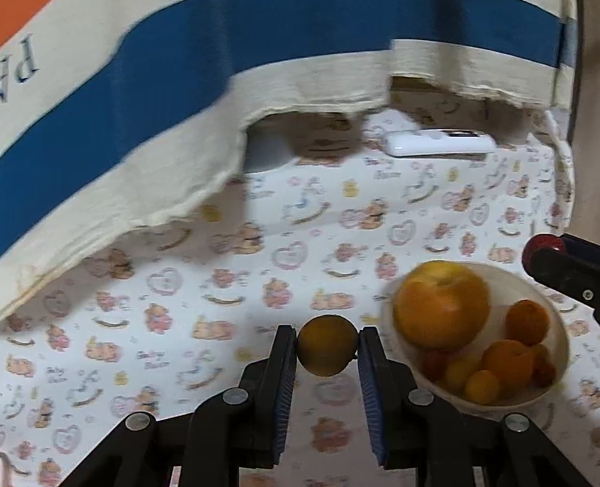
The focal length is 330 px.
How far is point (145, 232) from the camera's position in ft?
0.890

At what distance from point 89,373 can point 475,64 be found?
50.2cm

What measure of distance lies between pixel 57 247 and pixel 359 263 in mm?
304

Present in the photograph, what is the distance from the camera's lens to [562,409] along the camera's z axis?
0.192 meters

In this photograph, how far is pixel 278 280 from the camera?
0.343 meters

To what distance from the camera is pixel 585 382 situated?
0.205m

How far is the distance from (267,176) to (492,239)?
32.8 centimetres

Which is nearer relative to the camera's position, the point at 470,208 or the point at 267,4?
the point at 267,4

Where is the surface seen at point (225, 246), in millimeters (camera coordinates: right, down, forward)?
(-71, 3, 306)

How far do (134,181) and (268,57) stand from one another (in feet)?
0.426

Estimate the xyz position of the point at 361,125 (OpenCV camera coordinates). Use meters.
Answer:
(0.075, -0.149, 0.384)

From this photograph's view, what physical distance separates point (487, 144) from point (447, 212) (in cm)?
9.9

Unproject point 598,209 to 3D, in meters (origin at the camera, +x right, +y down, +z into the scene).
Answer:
(0.457, -0.057, 0.340)

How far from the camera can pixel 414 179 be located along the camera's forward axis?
0.327 meters

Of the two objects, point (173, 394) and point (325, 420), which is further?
point (173, 394)

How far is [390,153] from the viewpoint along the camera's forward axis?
31.6 centimetres

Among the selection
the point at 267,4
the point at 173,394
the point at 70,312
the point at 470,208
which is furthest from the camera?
the point at 470,208

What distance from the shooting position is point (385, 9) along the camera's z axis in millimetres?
185

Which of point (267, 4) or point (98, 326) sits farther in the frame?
point (98, 326)

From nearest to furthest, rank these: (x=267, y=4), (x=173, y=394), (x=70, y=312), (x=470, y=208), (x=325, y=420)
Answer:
(x=267, y=4)
(x=325, y=420)
(x=173, y=394)
(x=70, y=312)
(x=470, y=208)

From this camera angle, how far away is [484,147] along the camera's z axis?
316 mm

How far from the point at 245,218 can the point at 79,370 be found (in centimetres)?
25.2

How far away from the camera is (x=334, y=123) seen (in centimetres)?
38.0
